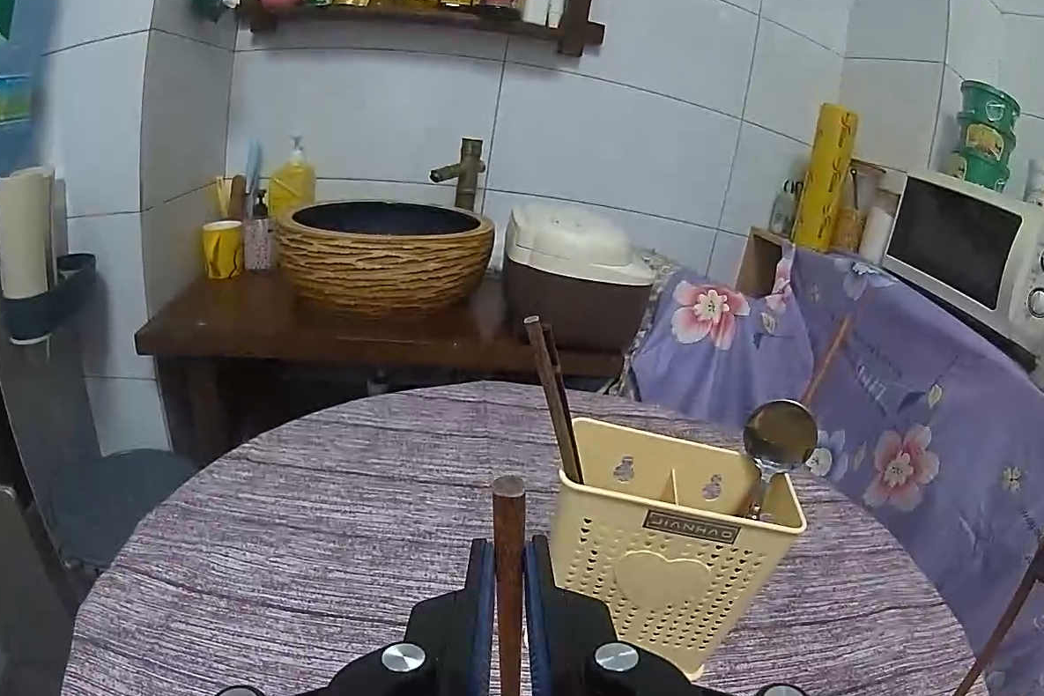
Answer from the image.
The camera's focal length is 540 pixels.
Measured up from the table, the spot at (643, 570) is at 10.1cm.
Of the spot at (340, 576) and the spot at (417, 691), the spot at (417, 691) is higher.
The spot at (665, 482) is 12.0cm above the table.
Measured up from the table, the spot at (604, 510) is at 14.0cm.
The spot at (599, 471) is 12.0cm above the table.
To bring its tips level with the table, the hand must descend 21.8cm.
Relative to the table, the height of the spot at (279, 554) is 0.0cm.
